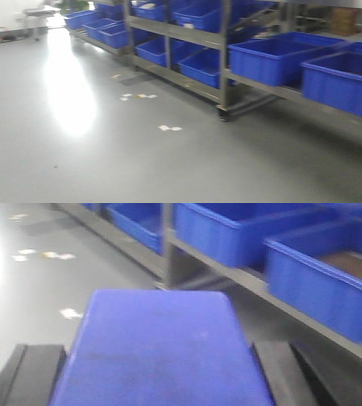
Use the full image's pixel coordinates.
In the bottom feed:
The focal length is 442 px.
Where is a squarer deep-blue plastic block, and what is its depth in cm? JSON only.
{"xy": [158, 392], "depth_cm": 9.6}
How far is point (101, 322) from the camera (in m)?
0.120
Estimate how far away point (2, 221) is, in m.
2.857
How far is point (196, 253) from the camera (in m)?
1.717
